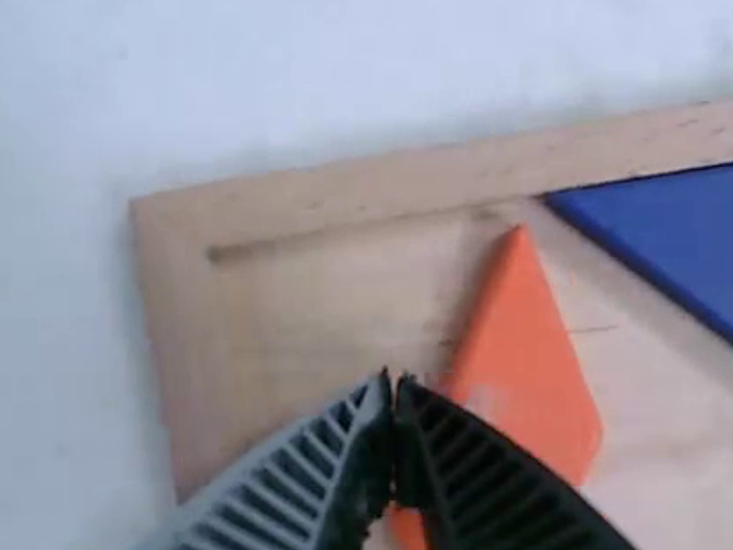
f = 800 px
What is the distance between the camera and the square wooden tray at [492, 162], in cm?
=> 12.1 centimeters
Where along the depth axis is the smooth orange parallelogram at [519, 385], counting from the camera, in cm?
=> 12.4 centimeters
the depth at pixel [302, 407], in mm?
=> 130 millimeters
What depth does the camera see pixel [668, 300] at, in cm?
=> 12.8 centimeters
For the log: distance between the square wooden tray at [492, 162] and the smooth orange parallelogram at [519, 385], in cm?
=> 3.5 centimeters
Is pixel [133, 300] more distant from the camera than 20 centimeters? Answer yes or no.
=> No
